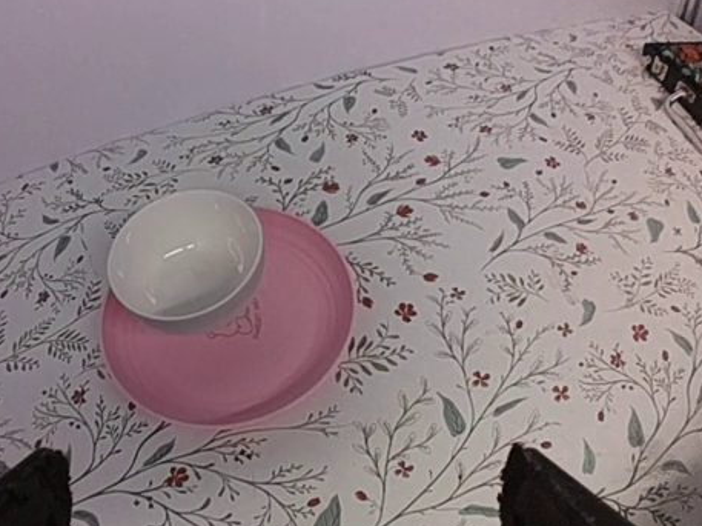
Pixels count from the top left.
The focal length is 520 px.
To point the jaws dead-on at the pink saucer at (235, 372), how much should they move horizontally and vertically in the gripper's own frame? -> 3.6 cm left, then 17.4 cm down
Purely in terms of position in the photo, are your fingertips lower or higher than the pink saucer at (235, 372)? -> lower
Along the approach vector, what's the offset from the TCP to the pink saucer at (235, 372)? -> 22.4 cm
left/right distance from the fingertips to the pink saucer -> 3.6 cm left
